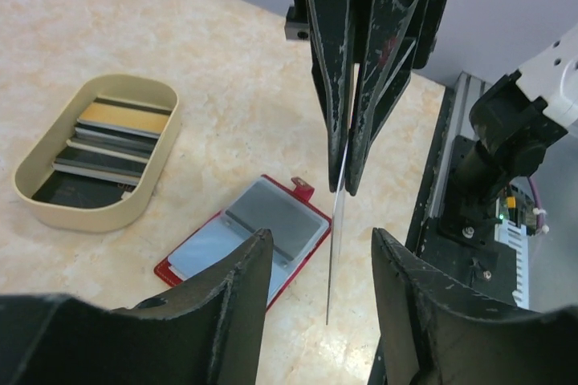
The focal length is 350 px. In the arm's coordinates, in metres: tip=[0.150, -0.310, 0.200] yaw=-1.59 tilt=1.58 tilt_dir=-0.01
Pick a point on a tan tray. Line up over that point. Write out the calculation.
Tan tray: pixel (144, 91)
Spot straight below the gripper: (278, 360)
Gap right in the image: about -0.186 m
Gap up in the image: about 0.270 m
Image right, in the arm's axes = (cos(yaw), sin(yaw)) = (cos(-1.59), sin(-1.59)) = (-0.019, -1.000)
Image up, in the arm's axes = (-sin(yaw), cos(yaw)) = (1.000, -0.019)
Move = gap right * image right + gap up * image up = -0.186 * (-0.019, -1.000) + 0.270 * (1.000, -0.019) = (0.274, 0.181) m
Goal = tip + move = (0.150, -0.310) + (0.274, 0.181) = (0.424, -0.129) m
Distance to move = sqrt(0.274^2 + 0.181^2) = 0.328 m
Lined up to begin with (within 0.02 m)? 0.328 >= 0.02, so no
